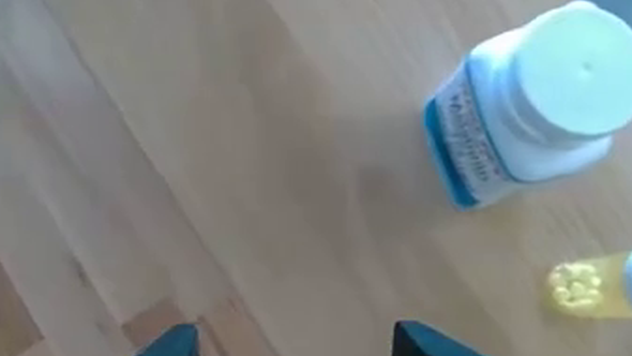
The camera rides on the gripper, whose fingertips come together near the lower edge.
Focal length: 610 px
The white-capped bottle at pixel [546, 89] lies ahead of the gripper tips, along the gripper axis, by 8.0cm.
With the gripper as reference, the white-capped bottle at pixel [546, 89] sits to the right.
